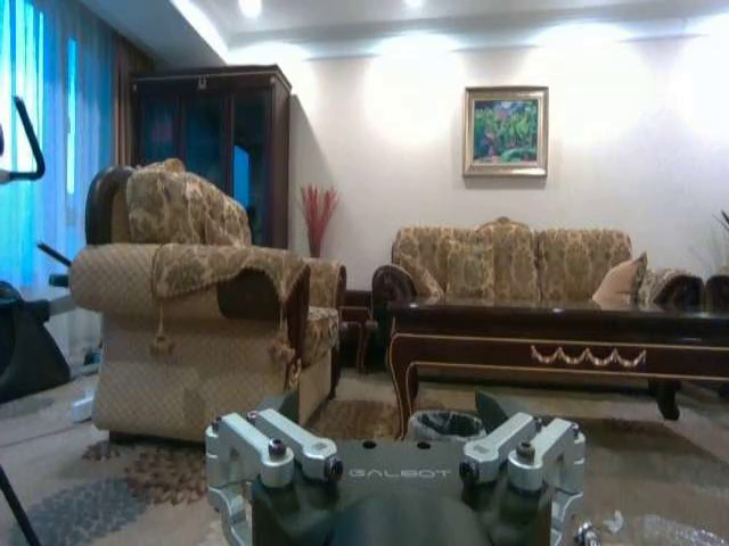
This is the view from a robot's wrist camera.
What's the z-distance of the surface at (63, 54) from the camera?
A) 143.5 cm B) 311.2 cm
B

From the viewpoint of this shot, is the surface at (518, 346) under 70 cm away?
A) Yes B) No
B

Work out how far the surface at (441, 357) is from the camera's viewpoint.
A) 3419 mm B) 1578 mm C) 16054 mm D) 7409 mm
B

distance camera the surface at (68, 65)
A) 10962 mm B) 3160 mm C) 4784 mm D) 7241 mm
B

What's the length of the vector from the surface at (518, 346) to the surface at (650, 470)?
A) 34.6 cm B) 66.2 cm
B

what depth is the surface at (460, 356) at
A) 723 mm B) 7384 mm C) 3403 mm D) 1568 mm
D

